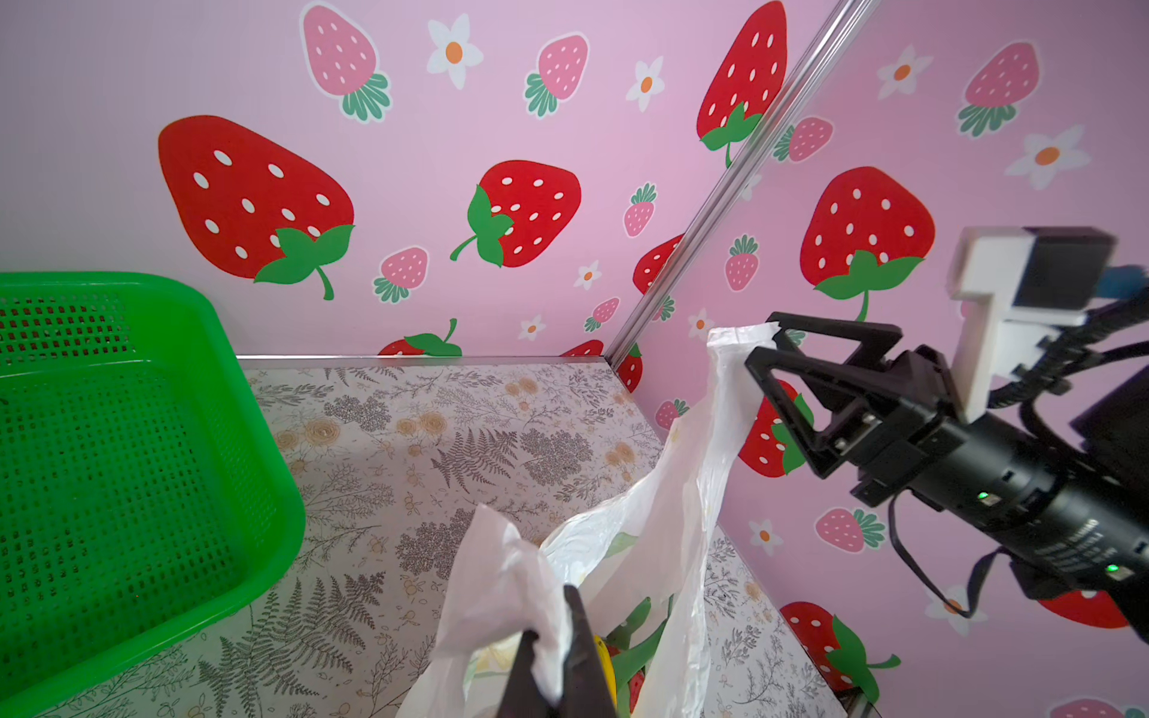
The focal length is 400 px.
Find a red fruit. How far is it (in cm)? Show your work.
Location: (253, 198)
Edges: (222, 269), (277, 144)
Size in the image = sqrt((277 - 222)^2 + (269 - 144)^2) = 137 px
True size: about 15.7 cm
Depth = focal length * true size / size in the image = 400 * 15.7 / 137 = 45.8 cm
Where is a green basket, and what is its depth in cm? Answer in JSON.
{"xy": [153, 507], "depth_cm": 38.9}
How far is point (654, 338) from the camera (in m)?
0.93
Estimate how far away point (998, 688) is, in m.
0.52
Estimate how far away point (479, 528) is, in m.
0.11
